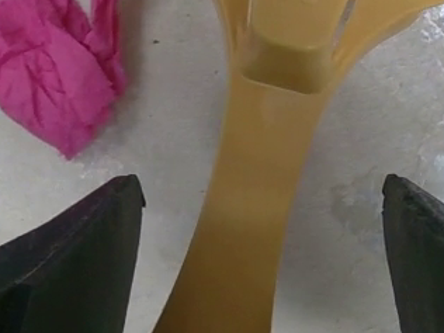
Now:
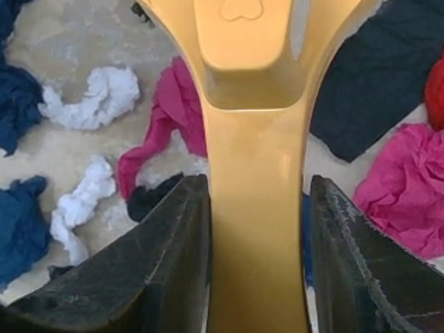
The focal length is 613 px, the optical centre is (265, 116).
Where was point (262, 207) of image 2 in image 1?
moved
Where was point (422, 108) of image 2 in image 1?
out of view
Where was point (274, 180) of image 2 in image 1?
moved
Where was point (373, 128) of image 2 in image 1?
out of view
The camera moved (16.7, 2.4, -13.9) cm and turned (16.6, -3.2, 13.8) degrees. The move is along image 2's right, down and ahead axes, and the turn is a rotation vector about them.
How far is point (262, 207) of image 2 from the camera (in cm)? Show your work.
Same point in image 1: it moved, so can't triangulate
Depth by eye: about 12.0 cm
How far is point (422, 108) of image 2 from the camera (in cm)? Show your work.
Same point in image 1: out of view, so can't triangulate
Depth by eye: about 30.7 cm
